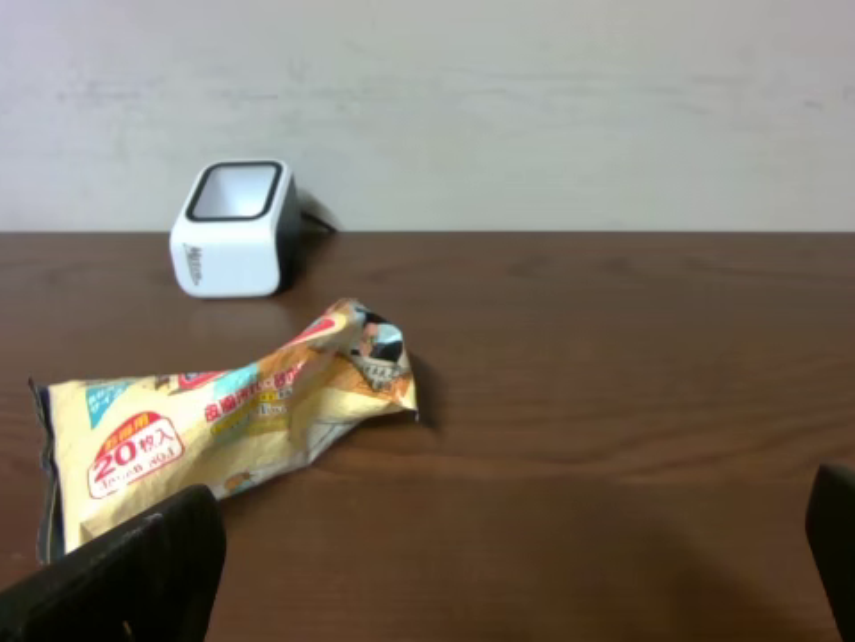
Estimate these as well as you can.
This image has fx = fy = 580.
If the gripper moves 6 cm in the direction it points, is it still short of the snack bag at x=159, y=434, or not?
yes
Does the snack bag sit on the left-hand side of the gripper in this picture?
yes
